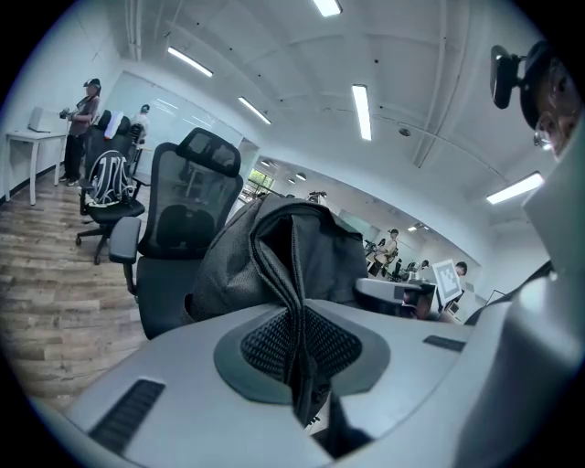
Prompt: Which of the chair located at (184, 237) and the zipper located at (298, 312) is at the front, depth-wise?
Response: zipper

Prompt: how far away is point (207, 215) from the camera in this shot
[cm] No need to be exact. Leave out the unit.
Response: 74

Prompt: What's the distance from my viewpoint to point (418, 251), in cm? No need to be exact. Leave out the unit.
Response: 392

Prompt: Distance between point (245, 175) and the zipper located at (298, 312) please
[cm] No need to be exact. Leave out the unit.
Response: 596

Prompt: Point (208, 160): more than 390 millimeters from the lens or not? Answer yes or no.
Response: yes

